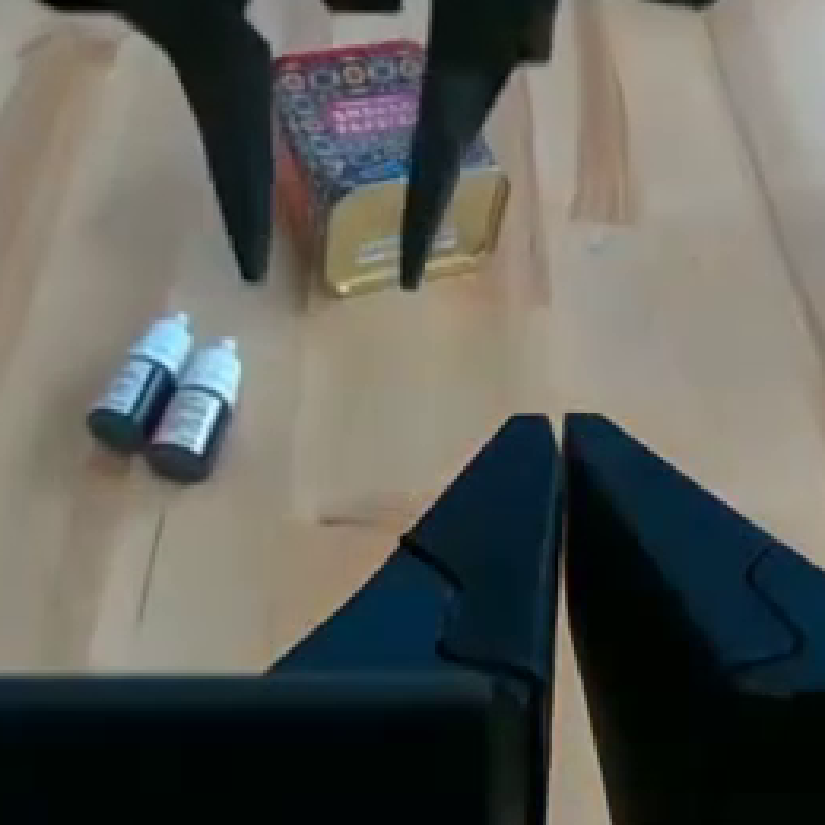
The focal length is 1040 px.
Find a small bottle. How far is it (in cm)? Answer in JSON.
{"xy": [191, 426], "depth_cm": 29.1}
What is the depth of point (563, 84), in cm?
47.1
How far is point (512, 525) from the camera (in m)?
0.08
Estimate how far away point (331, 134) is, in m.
0.35
